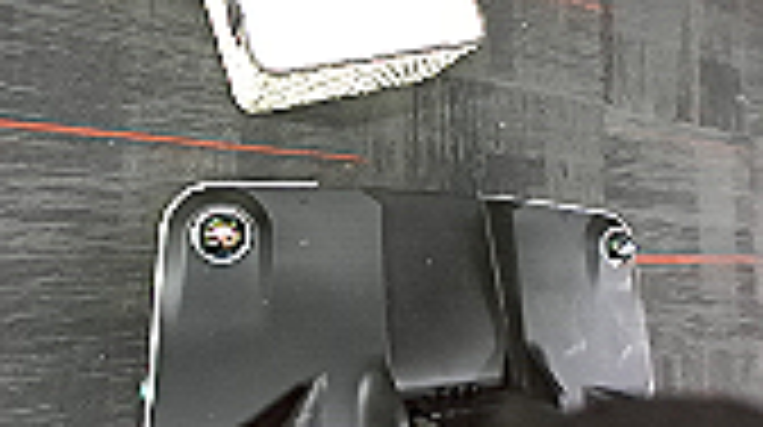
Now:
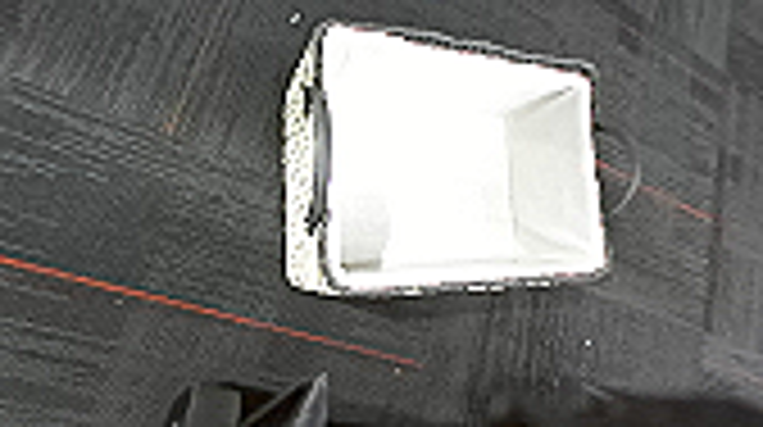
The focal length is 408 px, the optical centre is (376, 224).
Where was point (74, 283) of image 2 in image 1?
[71, 134]
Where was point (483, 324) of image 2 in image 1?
[411, 122]
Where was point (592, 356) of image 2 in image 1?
[508, 135]
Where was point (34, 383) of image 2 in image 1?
[70, 209]
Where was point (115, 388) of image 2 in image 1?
[130, 205]
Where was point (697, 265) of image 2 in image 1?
[592, 50]
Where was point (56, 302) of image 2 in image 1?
[64, 149]
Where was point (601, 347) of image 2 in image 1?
[515, 127]
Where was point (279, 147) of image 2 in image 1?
[200, 0]
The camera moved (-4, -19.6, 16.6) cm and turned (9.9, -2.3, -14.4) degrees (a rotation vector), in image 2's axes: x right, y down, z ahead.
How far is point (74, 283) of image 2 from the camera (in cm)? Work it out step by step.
Same point in image 1: (71, 134)
Lens distortion: small
Corrected for the turn = (71, 134) rotated by (-9.9, 2.3, 14.4) degrees = (127, 141)
Parallax in y = 141 - 283 = -142 px
Pixels from centre = 141 - 224 = -83 px
Depth = (focal length · move down - pixels from centre · move ahead) / parallax = (408 · (-19.6) - (-83) · 16.6) / (-142) = (-7996.8 - (-1377.8)) / (-142) = -6619 / (-142) = 46.6 cm
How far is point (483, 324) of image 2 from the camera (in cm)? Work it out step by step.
Same point in image 1: (411, 122)
Lens distortion: small
Corrected for the turn = (411, 122) rotated by (-9.9, 2.3, 14.4) degrees = (441, 207)
Parallax in y = 207 - 324 = -117 px
Pixels from centre = 207 - 224 = -17 px
Depth = (focal length · move down - pixels from centre · move ahead) / parallax = (408 · (-19.6) - (-17) · 16.6) / (-117) = (-7996.8 - (-282.2)) / (-117) = -7714.6 / (-117) = 65.9 cm
